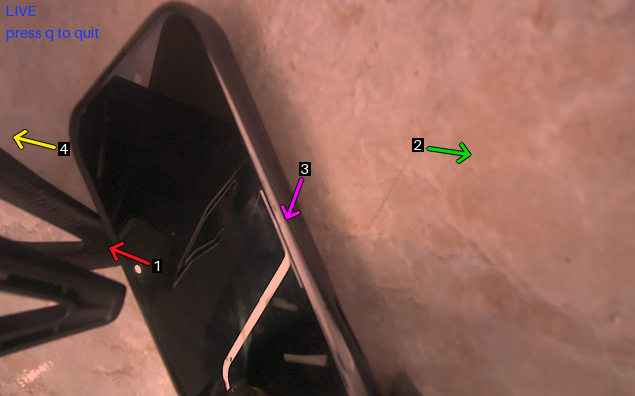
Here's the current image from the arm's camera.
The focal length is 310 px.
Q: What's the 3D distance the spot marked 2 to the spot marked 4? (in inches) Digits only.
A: 7.2
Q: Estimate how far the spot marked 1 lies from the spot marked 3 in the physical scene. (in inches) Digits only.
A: 3.2
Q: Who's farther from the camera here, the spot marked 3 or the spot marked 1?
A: spot marked 1
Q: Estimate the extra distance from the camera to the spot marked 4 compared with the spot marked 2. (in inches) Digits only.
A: 2.2
